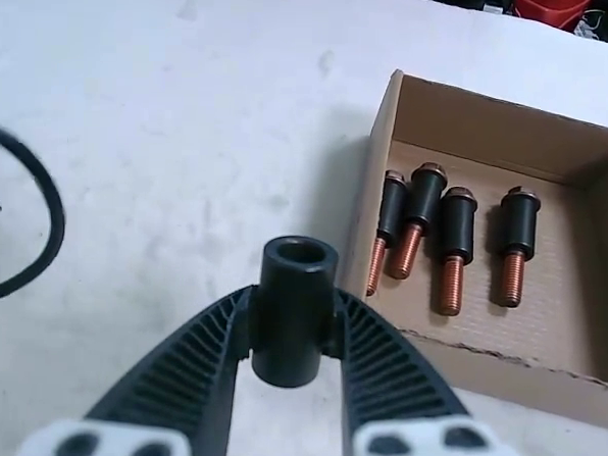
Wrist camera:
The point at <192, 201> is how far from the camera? roughly 24.9 centimeters
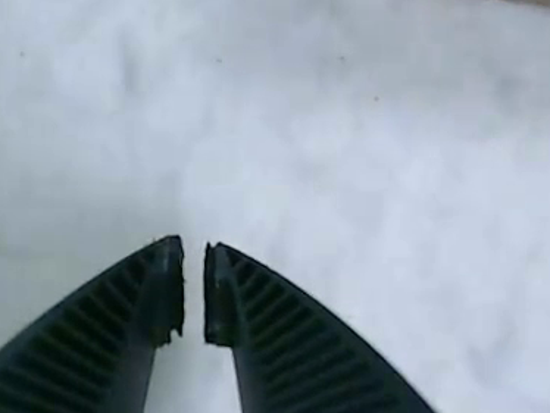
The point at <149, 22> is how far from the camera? roughly 17.3 centimeters
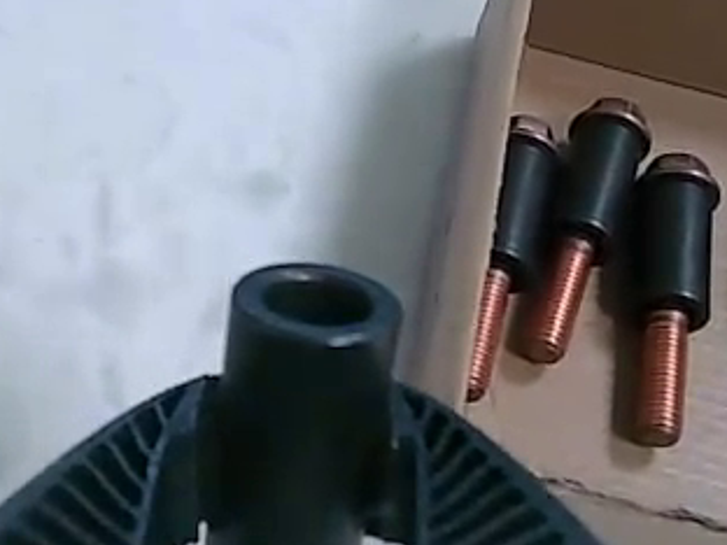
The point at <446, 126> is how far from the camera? roughly 27.4 centimeters
